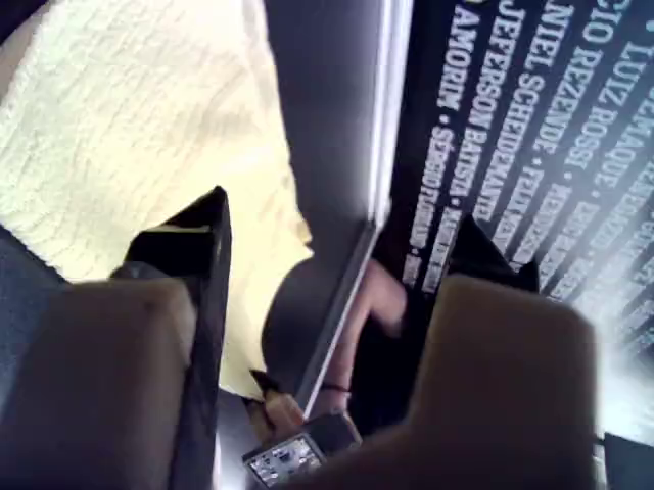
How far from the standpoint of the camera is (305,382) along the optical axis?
2.500 ft
